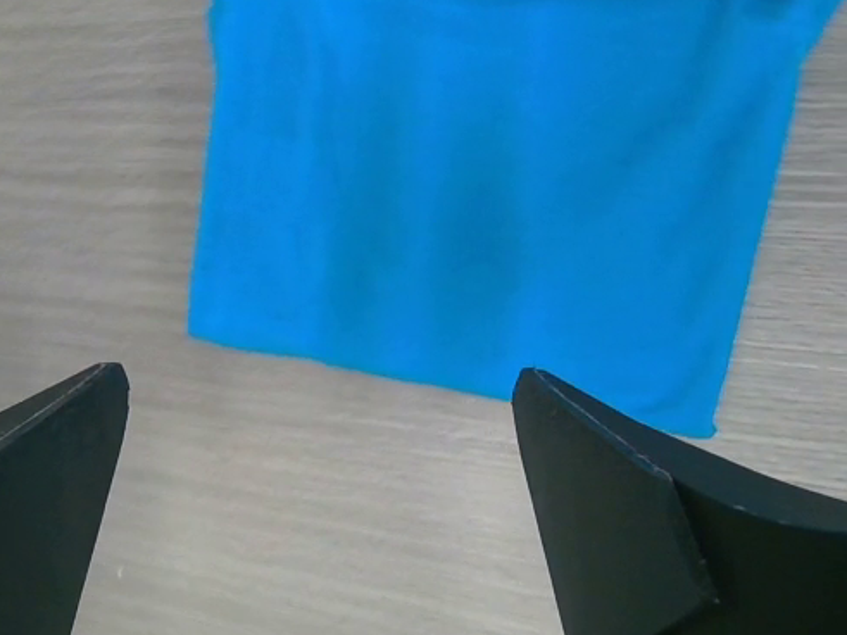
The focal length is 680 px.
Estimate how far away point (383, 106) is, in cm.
27.2
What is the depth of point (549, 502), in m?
0.127
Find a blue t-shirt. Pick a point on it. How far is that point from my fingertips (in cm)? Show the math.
Where the fingertips would meet: pixel (315, 386), depth ≈ 14.9 cm
Blue t-shirt: pixel (504, 107), depth ≈ 25.8 cm
Forward = object depth − fingertip depth = 25.8 − 14.9 = 10.9 cm
Right of the fingertips ≈ 7.0 cm
Down from the fingertips ≈ -9.3 cm
Straight-line distance = √(forward² + right² + down²) = √(10.9² + 7.0² + (-9.3)²) = 15.9 cm
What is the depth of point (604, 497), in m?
0.102
